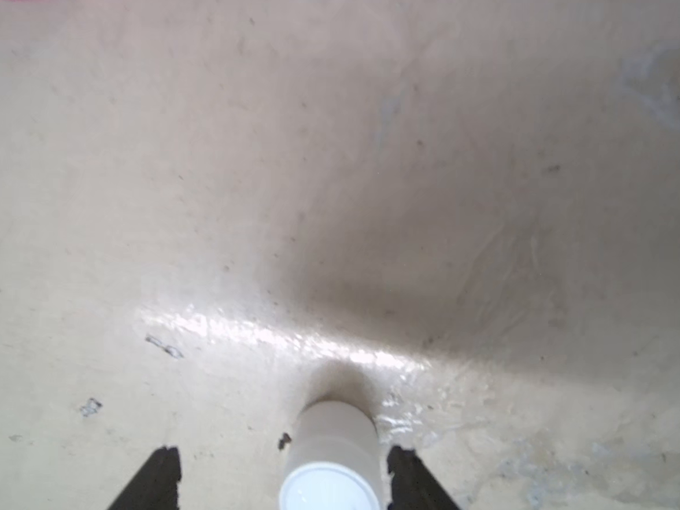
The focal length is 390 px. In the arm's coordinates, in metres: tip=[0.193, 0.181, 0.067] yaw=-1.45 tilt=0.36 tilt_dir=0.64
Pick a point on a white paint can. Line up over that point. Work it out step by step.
White paint can: pixel (329, 499)
Going straight down, the gripper lands at: (314, 368)
Gap right in the image ≈ 0.009 m
Gap up in the image ≈ -0.026 m
Image right, in the arm's axes = (cos(yaw), sin(yaw)) = (cos(-1.45), sin(-1.45)) = (0.121, -0.993)
Image up, in the arm's axes = (-sin(yaw), cos(yaw)) = (0.993, 0.121)
Move = gap right × image right + gap up × image up = 0.009 × (0.121, -0.993) + (-0.026) × (0.993, 0.121) = (-0.025, -0.012) m
New position = tip + move = (0.193, 0.181) + (-0.025, -0.012) = (0.168, 0.169) m
Distance to move = √((-0.025)² + (-0.012)²) = 0.028 m
Lined up to begin with (within 0.02 m)? 0.028 ≥ 0.02, so no
